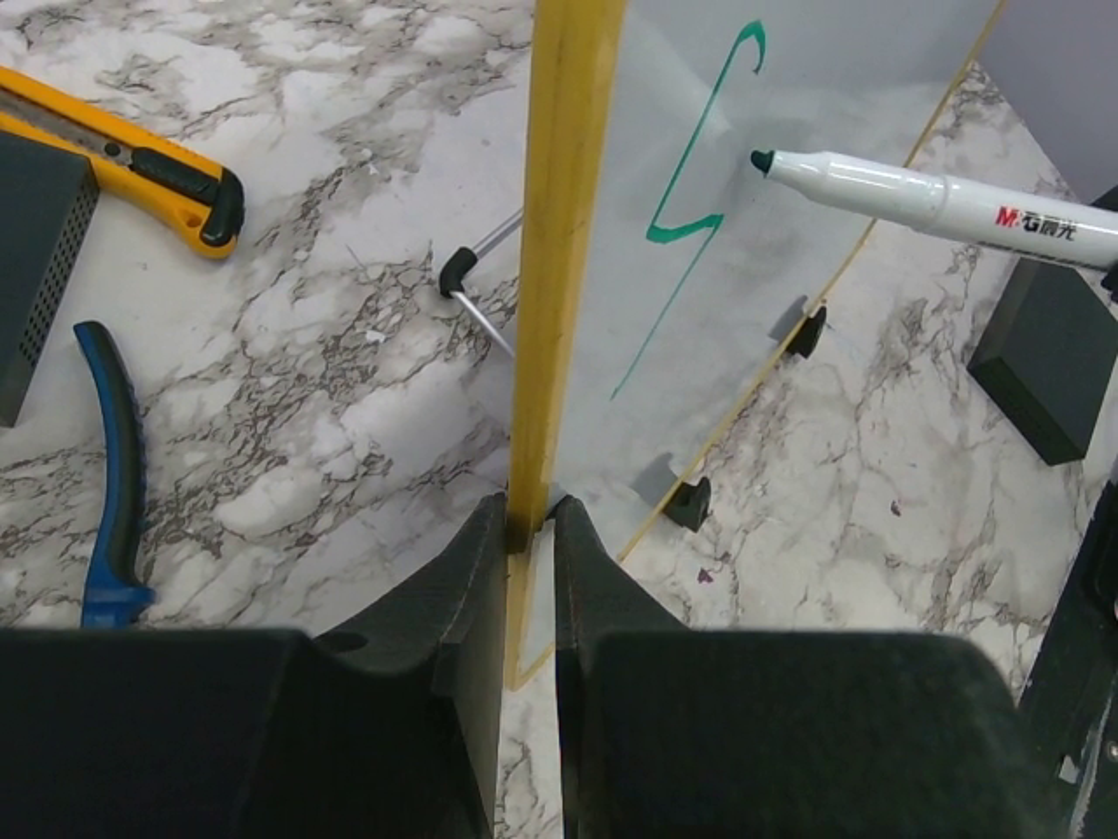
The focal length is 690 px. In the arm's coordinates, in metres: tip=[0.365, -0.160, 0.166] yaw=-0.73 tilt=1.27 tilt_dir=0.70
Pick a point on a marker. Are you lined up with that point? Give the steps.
Marker: at (937, 205)
Spot straight below the gripper: (533, 514)
Offset right in the image ~ 0.040 m
Offset up in the image ~ 0.039 m
Image right, in the arm's axes = (cos(yaw), sin(yaw)) = (cos(-0.73), sin(-0.73)) = (0.745, -0.667)
Image up, in the arm's axes = (-sin(yaw), cos(yaw)) = (0.667, 0.745)
Move = offset right * image right + offset up * image up = 0.040 * (0.745, -0.667) + 0.039 * (0.667, 0.745) = (0.056, 0.002) m
Target = tip + move = (0.365, -0.160) + (0.056, 0.002) = (0.421, -0.158) m
Distance to move = sqrt(0.056**2 + 0.002**2) = 0.056 m
Lined up (within 0.02 m)? 0.056 >= 0.02, so no
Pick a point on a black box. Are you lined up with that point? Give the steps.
Black box: at (48, 184)
Spot straight below the gripper: (533, 514)
Offset right in the image ~ -0.144 m
Offset up in the image ~ 0.134 m
Image right, in the arm's axes = (cos(yaw), sin(yaw)) = (cos(-0.73), sin(-0.73)) = (0.745, -0.667)
Image up, in the arm's axes = (-sin(yaw), cos(yaw)) = (0.667, 0.745)
Move = offset right * image right + offset up * image up = -0.144 * (0.745, -0.667) + 0.134 * (0.667, 0.745) = (-0.018, 0.196) m
Target = tip + move = (0.365, -0.160) + (-0.018, 0.196) = (0.347, 0.036) m
Distance to move = sqrt((-0.018)**2 + 0.196**2) = 0.197 m
Lined up (within 0.02 m)? 0.197 >= 0.02, so no
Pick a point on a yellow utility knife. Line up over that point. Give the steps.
Yellow utility knife: at (187, 191)
Spot straight below the gripper: (533, 514)
Offset right in the image ~ -0.102 m
Offset up in the image ~ 0.147 m
Image right, in the arm's axes = (cos(yaw), sin(yaw)) = (cos(-0.73), sin(-0.73)) = (0.745, -0.667)
Image up, in the arm's axes = (-sin(yaw), cos(yaw)) = (0.667, 0.745)
Move = offset right * image right + offset up * image up = -0.102 * (0.745, -0.667) + 0.147 * (0.667, 0.745) = (0.022, 0.178) m
Target = tip + move = (0.365, -0.160) + (0.022, 0.178) = (0.387, 0.018) m
Distance to move = sqrt(0.022**2 + 0.178**2) = 0.179 m
Already lined up (within 0.02 m)? 0.179 >= 0.02, so no
